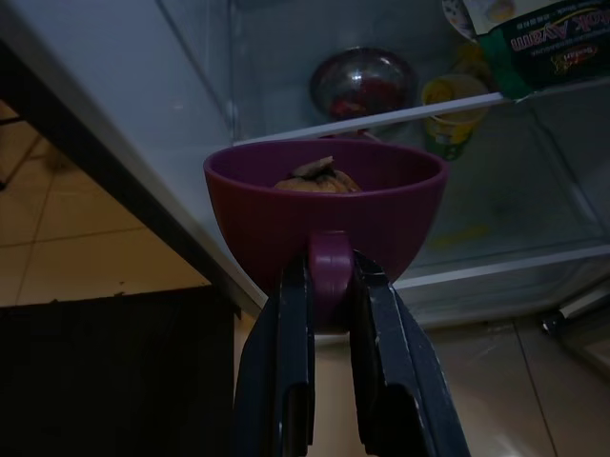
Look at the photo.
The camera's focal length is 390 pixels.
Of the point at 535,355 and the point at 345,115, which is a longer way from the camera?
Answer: the point at 535,355
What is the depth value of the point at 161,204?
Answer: 261 millimeters
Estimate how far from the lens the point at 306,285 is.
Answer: 89 millimeters
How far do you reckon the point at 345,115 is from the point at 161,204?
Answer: 409 millimeters
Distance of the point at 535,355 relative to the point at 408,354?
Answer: 806 millimeters
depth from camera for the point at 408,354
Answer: 71 millimeters
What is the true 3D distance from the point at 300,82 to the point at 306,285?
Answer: 596 millimeters
